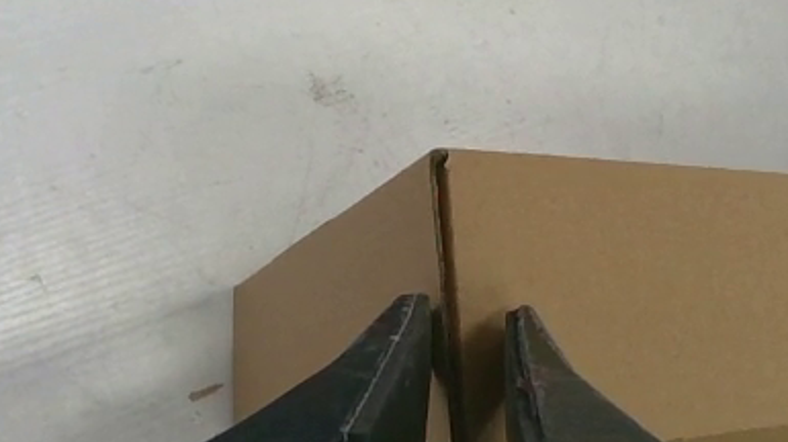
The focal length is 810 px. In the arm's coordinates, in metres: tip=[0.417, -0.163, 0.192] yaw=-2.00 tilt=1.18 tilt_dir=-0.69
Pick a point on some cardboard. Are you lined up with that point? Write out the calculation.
Cardboard: at (729, 301)
Where the gripper would land if lowered straight down: (464, 320)
Offset right in the picture ≈ 0.057 m
Offset up in the picture ≈ 0.006 m
Picture right, in the arm's axes = (cos(yaw), sin(yaw)) = (cos(-2.00), sin(-2.00)) = (-0.416, -0.909)
Picture up, in the arm's axes = (-sin(yaw), cos(yaw)) = (0.909, -0.416)
Move = offset right × picture right + offset up × picture up = 0.057 × (-0.416, -0.909) + 0.006 × (0.909, -0.416) = (-0.018, -0.054) m
New position = tip + move = (0.417, -0.163) + (-0.018, -0.054) = (0.399, -0.217) m
Distance to move = √((-0.018)² + (-0.054)²) = 0.057 m
Lined up (within 0.02 m)? 0.057 ≥ 0.02, so no
